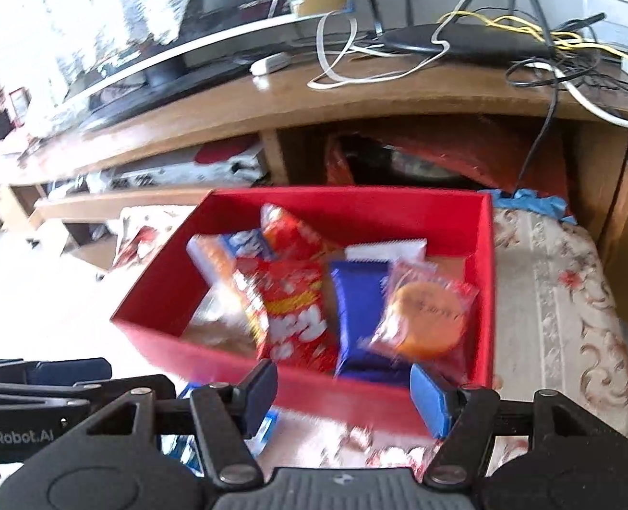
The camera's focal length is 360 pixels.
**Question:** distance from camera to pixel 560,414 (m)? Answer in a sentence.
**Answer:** The distance from the camera to pixel 560,414 comes out to 0.07 m.

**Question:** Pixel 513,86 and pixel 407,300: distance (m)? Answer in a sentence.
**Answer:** Measured point to point, pixel 513,86 and pixel 407,300 are 0.26 m apart.

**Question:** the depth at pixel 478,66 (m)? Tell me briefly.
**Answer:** The depth of pixel 478,66 is 0.35 m.

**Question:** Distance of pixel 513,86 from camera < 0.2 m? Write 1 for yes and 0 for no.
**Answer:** 0

